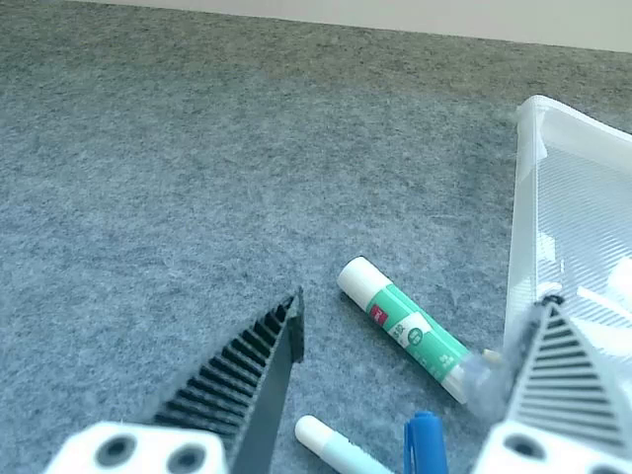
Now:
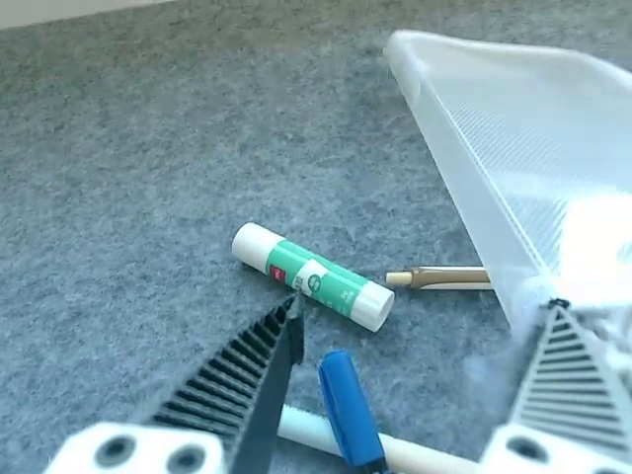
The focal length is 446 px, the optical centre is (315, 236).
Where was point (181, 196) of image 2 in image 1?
[295, 209]
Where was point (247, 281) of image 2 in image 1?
[342, 312]
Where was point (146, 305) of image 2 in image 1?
[241, 303]
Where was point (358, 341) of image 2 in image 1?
[442, 407]
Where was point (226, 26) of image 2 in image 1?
[370, 61]
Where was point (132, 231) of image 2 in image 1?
[243, 228]
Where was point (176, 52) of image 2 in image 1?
[318, 73]
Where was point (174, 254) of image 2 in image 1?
[278, 263]
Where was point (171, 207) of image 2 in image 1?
[283, 217]
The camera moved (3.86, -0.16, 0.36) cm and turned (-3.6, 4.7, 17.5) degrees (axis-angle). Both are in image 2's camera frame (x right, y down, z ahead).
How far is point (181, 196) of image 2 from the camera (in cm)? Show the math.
In image 1: (295, 209)
Lens distortion: small
With the camera's turn undone = (295, 209) rotated by (3.6, -4.7, -17.5) degrees = (247, 194)
Shift in x = 247 - 181 = 66 px
Pixels from centre = 247 - 315 = -68 px
Depth = (focal length · move right - pixels from centre · move ahead) / shift = (446 · 3.86 - (-68) · 0.36) / 66 = (1721.56 - (-24.48)) / 66 = 1746.04 / 66 = 26.5 cm
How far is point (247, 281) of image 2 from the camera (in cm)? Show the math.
In image 1: (342, 312)
Lens distortion: small
With the camera's turn undone = (342, 312) rotated by (3.6, -4.7, -17.5) degrees = (323, 278)
Shift in x = 323 - 247 = 76 px
Pixels from centre = 323 - 315 = 8 px
Depth = (focal length · move right - pixels from centre · move ahead) / shift = (446 · 3.86 - 8 · 0.36) / 76 = (1721.56 - 2.88) / 76 = 1718.68 / 76 = 22.6 cm
